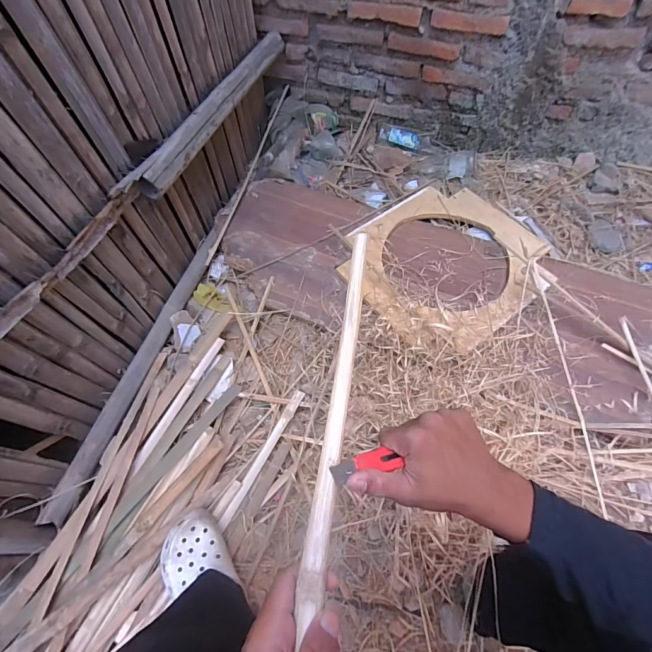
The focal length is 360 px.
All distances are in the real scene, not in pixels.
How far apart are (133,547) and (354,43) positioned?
139.7 cm

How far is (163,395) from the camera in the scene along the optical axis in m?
0.778

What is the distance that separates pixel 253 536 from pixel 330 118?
1.262 m

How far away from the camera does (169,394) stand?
0.780m

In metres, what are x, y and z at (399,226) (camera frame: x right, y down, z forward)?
(0.208, -0.281, 1.018)

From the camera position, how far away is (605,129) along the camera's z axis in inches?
42.40

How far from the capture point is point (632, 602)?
26.1 cm

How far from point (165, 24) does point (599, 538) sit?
104.5 cm

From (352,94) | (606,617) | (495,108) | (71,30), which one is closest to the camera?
(606,617)

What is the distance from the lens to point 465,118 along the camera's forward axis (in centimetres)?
115.0

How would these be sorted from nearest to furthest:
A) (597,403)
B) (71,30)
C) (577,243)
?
(71,30), (597,403), (577,243)

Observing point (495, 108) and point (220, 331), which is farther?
point (495, 108)

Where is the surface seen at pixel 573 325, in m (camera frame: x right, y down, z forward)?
(0.565, 0.000, 0.819)

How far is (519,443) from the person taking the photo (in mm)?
658

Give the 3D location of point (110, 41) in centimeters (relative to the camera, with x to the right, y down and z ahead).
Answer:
(-37.7, -49.6, 63.7)

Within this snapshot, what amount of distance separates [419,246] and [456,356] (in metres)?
0.336

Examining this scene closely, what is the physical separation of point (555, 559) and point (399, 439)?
14.3 centimetres

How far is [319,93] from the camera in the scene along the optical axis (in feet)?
4.070

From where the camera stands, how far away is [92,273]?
2.303 feet

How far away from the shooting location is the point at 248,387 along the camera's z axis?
828 mm

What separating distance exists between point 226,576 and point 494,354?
2.165 feet

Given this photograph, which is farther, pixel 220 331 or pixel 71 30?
pixel 220 331

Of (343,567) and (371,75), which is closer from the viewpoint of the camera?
(343,567)
